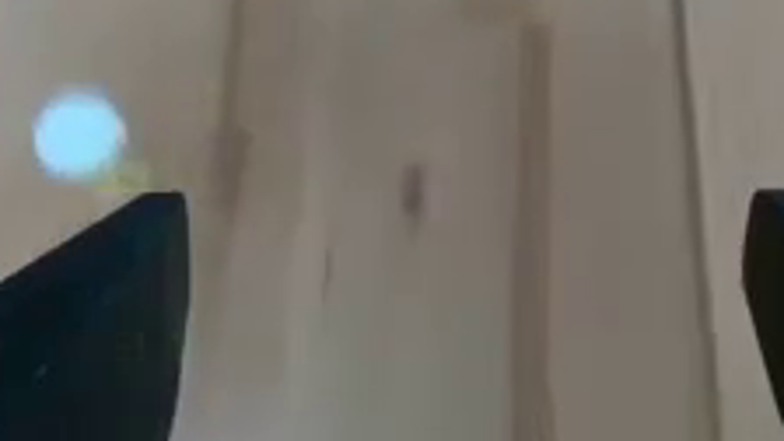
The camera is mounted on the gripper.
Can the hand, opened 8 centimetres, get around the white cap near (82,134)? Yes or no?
yes
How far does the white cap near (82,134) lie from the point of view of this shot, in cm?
41.4 centimetres
